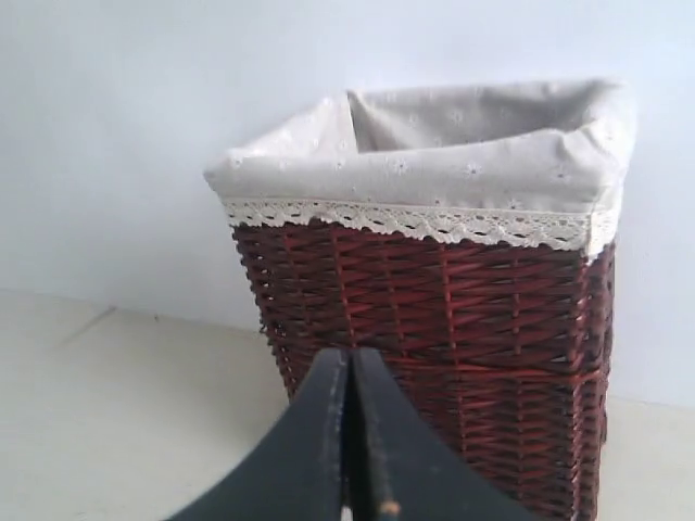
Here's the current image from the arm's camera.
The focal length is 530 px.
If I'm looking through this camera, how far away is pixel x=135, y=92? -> 71.7cm, roughly.
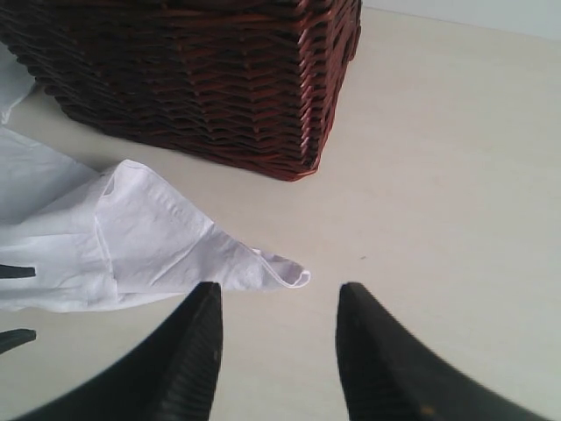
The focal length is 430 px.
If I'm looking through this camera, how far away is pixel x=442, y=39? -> 49.4cm, roughly.
